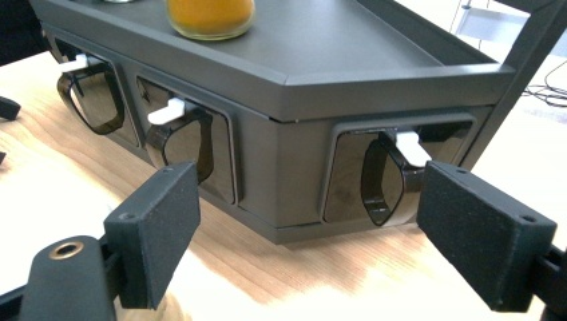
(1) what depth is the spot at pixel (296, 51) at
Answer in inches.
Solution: 8.7 in
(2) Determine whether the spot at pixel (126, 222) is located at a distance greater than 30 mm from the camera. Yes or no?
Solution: yes
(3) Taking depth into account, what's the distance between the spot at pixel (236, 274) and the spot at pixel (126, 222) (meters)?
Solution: 0.159 m
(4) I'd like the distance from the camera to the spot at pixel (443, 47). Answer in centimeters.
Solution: 22.6 cm
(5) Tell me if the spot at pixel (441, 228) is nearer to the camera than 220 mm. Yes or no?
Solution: yes
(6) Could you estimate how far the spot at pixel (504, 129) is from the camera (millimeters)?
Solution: 346 mm
